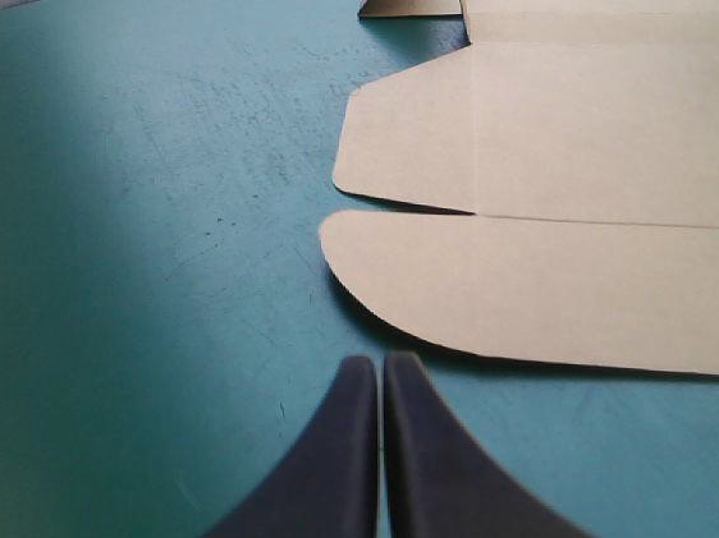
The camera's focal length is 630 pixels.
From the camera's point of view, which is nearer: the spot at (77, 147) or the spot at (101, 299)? spot at (101, 299)
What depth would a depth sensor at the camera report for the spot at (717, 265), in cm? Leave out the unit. 36
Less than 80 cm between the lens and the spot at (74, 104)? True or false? true
